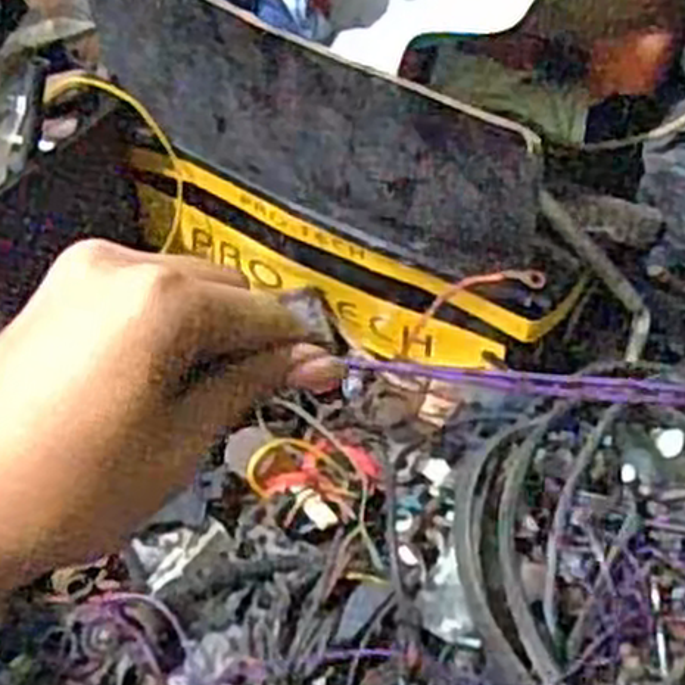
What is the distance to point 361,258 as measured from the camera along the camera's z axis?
3.063 ft

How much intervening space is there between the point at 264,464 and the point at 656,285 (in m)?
0.335

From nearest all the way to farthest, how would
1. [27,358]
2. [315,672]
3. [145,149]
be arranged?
[27,358] < [315,672] < [145,149]

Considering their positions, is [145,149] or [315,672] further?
[145,149]

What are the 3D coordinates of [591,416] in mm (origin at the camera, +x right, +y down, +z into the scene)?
(177, 52, 819)

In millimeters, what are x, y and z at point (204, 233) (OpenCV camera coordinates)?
(-123, -97, 1015)

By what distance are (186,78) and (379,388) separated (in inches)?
12.14

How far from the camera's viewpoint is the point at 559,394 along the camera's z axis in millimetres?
853

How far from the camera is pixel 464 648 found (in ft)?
2.498

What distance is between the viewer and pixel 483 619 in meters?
0.740

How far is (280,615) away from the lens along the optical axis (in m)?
0.789

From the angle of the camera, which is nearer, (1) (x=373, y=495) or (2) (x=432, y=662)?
(2) (x=432, y=662)

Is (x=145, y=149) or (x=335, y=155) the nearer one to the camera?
(x=335, y=155)

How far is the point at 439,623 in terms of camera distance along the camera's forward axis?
2.504 feet

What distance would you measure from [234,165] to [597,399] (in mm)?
347

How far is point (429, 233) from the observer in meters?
0.850

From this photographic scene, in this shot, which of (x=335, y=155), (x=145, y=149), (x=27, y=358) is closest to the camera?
(x=27, y=358)

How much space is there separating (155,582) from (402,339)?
0.972ft

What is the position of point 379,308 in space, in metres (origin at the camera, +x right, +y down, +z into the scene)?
(0.032, -0.030, 0.992)

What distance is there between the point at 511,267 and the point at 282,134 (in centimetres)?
20.4

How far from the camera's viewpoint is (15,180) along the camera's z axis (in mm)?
920

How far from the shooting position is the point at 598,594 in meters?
0.794

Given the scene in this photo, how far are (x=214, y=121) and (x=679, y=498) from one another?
463 millimetres
